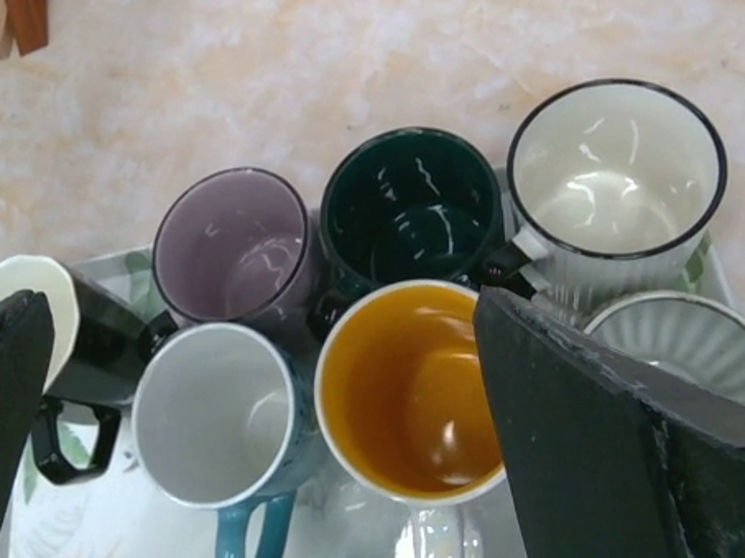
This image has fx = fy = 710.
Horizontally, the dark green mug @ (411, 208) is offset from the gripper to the right.
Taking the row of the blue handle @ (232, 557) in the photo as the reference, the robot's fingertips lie above it.
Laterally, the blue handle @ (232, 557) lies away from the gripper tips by 17 millimetres to the left.
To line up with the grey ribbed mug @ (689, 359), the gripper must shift right.
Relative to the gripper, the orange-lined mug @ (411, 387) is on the right.
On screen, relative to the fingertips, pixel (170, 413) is lower.
